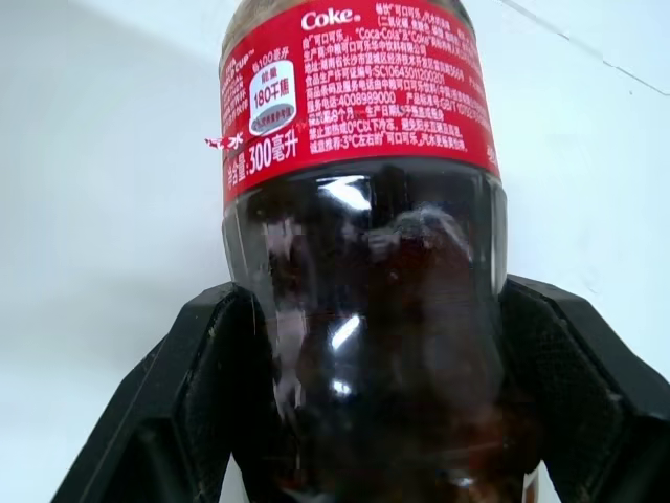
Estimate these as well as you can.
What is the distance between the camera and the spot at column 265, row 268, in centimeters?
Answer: 7.3 cm
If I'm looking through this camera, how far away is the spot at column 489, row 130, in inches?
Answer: 3.3 in
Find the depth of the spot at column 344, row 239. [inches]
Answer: 2.7 in
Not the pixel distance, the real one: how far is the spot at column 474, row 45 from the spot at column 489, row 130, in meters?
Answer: 0.019 m
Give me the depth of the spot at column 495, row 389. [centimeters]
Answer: 6.8 cm
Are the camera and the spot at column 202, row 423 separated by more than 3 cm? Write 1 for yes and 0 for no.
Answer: 1
